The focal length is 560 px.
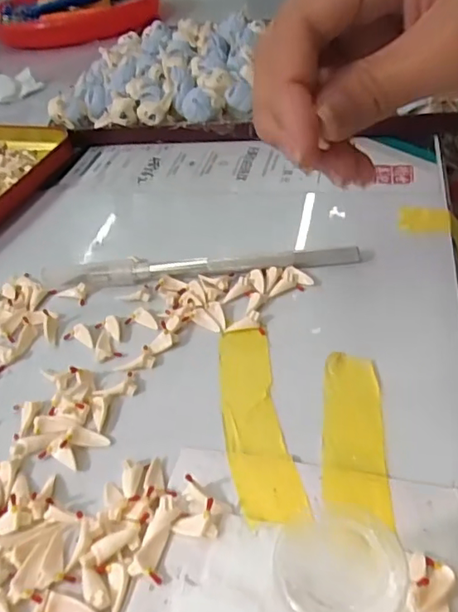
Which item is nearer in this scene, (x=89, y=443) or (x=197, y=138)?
(x=89, y=443)

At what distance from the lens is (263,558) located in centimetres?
15.4

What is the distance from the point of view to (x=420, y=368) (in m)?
0.208

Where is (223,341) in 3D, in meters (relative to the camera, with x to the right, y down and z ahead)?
(-0.002, 0.014, 0.228)

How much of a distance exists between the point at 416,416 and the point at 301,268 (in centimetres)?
8.9

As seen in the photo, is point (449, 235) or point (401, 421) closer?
point (401, 421)

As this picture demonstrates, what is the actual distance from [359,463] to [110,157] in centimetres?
27.6

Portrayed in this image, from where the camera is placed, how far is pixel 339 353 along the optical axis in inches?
8.44

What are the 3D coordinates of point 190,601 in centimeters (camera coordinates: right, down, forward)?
(-1.0, 7.8, 15.0)

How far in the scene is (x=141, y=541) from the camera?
16.6 centimetres

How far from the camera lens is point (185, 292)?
250 millimetres

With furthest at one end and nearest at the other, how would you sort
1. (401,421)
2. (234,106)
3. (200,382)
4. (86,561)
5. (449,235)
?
1. (234,106)
2. (449,235)
3. (200,382)
4. (401,421)
5. (86,561)

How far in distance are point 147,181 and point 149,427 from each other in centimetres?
18.9

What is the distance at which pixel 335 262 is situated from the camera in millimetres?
254

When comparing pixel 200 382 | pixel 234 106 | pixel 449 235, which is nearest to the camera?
pixel 200 382

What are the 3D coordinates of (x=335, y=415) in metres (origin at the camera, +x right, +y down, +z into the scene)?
(0.037, 0.038, 0.194)

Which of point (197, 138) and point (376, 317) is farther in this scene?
point (197, 138)

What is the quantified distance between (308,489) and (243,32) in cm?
39.8

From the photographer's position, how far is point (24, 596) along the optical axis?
0.157 m

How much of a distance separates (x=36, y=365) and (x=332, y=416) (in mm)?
123

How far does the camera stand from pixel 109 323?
0.241m

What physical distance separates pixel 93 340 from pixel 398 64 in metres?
0.157

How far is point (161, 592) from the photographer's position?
0.154 m
